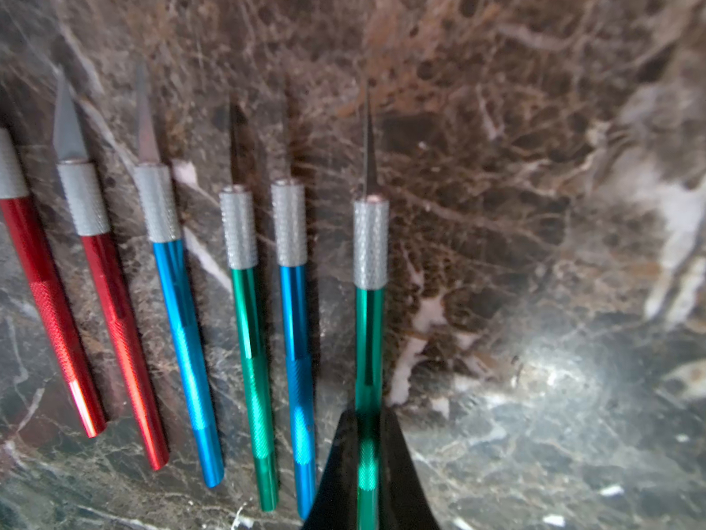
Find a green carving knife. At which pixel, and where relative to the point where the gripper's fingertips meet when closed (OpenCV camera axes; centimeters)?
(369, 320), offset (-0.1, -3.5, -1.9)

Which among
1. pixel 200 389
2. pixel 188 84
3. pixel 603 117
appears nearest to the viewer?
pixel 603 117

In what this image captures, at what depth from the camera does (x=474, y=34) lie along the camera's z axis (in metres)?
0.059

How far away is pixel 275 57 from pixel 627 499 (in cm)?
14.9

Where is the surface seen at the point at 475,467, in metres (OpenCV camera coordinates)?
(0.040, 0.061, 0.095)

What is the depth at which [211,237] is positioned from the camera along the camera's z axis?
0.304ft

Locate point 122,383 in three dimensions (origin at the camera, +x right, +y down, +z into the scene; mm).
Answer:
(-93, 45, 127)

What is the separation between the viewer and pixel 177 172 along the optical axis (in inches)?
3.48

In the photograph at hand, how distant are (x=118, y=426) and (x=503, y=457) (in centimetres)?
15.7

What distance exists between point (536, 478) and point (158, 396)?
13.9 centimetres

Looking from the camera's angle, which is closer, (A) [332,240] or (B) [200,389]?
(A) [332,240]

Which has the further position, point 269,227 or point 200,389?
point 200,389

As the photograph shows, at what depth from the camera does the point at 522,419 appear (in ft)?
0.279

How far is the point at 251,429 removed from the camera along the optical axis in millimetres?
107

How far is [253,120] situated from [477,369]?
0.088 metres

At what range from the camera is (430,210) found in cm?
7.3

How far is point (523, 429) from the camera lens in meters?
0.086

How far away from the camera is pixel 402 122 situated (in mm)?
68
